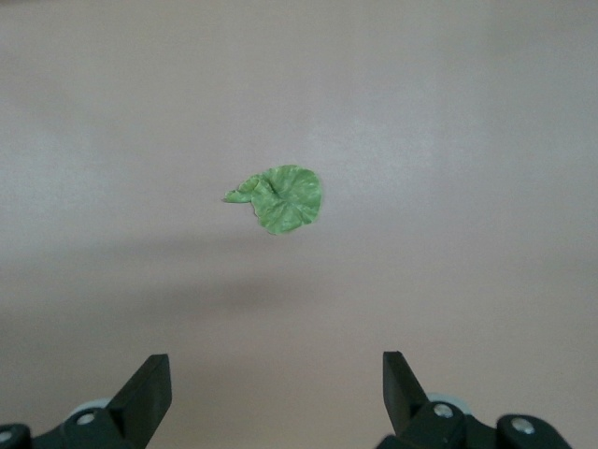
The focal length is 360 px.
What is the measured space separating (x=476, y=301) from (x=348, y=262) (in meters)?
0.222

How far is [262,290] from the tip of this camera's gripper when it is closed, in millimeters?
430

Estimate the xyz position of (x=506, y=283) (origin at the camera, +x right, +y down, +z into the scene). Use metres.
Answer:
(0.337, 0.095, 0.588)

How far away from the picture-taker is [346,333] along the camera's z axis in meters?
0.596

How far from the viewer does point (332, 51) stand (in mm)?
551

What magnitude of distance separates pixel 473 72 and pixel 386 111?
14.7 cm

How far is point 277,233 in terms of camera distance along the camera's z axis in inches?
22.72

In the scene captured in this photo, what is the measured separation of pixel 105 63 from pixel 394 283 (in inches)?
22.50

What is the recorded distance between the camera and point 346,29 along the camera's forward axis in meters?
0.548

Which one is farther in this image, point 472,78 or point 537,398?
point 537,398

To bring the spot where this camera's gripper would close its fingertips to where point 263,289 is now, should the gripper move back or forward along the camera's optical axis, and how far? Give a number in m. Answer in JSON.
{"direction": "forward", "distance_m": 0.424}

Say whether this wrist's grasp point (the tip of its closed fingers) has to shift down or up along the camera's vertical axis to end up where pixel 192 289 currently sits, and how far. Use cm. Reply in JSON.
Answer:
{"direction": "down", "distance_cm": 4.4}

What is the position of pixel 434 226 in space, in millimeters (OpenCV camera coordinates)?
(214, 1, 579)

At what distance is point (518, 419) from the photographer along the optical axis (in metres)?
0.098

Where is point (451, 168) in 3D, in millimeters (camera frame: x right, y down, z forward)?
(238, -90, 570)

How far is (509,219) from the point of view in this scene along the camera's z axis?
577 millimetres

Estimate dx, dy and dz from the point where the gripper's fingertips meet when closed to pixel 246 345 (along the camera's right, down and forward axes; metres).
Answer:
(-0.080, 0.138, 0.434)

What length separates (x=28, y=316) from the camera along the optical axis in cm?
59.1

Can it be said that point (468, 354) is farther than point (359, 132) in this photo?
Yes

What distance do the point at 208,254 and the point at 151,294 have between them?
0.115 metres

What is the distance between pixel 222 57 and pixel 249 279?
34.8 cm

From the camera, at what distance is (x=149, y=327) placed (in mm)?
594

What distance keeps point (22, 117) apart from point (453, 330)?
2.522ft

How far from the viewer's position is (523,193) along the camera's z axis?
22.56 inches
